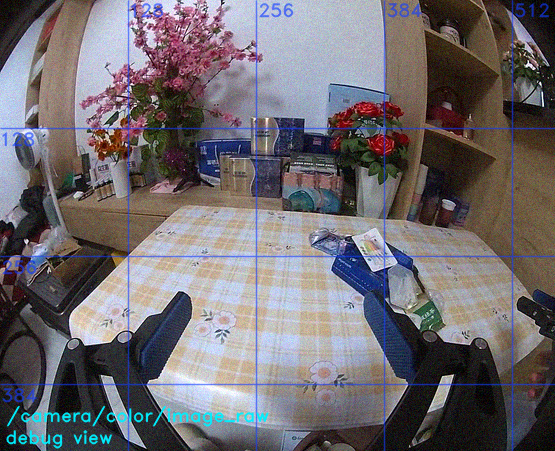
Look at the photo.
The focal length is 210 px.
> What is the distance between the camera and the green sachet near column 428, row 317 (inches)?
About 10.9in from the camera.
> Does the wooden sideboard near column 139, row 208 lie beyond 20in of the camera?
yep
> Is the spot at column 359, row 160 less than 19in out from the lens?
nope
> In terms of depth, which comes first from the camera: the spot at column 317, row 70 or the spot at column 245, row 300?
The spot at column 245, row 300 is in front.
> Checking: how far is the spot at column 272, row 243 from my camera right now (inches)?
It's roughly 20.5in from the lens.
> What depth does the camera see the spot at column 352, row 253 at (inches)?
I'd estimate 17.9in.
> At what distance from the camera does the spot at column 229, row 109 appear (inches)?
35.6in, roughly.
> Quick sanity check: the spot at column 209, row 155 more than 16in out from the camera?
yep
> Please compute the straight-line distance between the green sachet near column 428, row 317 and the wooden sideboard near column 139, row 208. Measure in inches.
The distance is about 40.5in.
